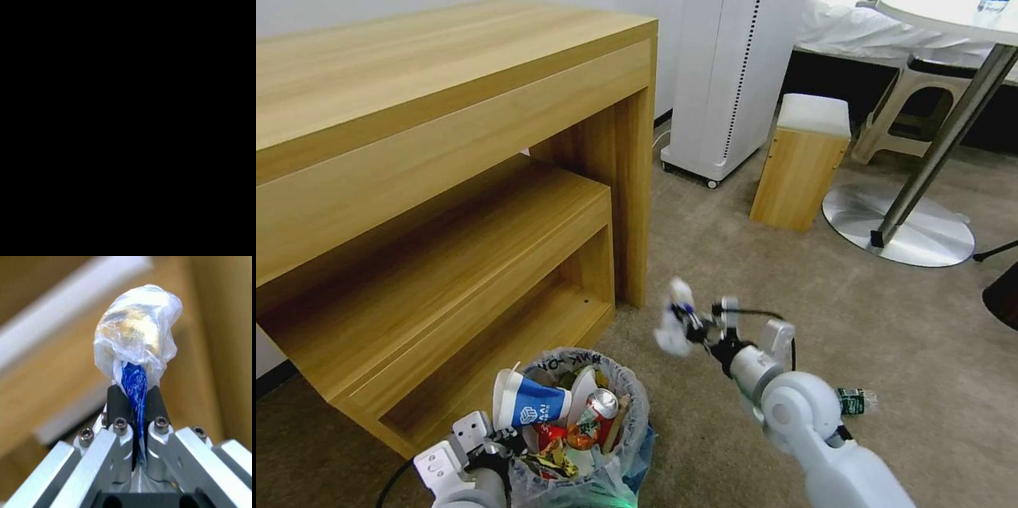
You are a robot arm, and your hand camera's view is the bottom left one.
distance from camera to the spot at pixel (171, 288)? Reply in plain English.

About 31.3 centimeters.

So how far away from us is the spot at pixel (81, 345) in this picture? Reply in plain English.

I'd say 29.5 centimeters.

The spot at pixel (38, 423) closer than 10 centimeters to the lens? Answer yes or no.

no

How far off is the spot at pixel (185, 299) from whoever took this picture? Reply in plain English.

About 32.3 centimeters.

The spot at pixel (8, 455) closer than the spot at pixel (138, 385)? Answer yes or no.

no

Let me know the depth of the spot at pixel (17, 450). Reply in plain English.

Close to 32.1 centimeters.

